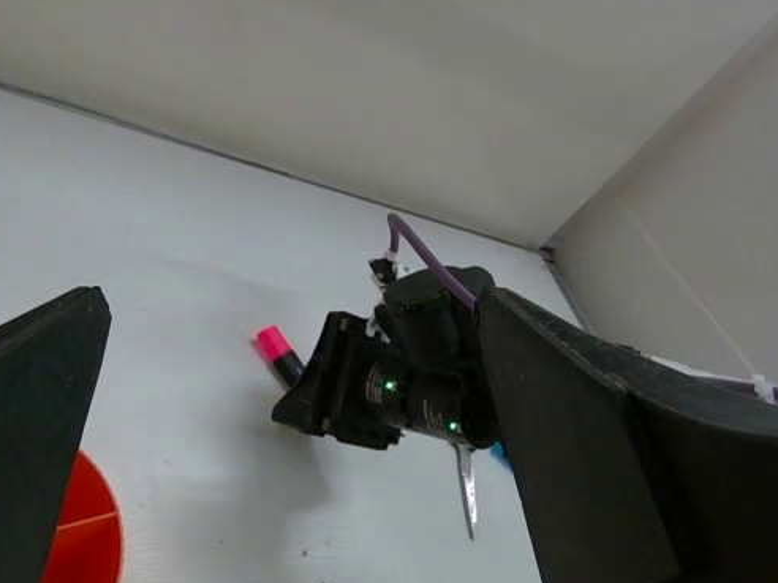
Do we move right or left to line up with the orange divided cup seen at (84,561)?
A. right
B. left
B. left
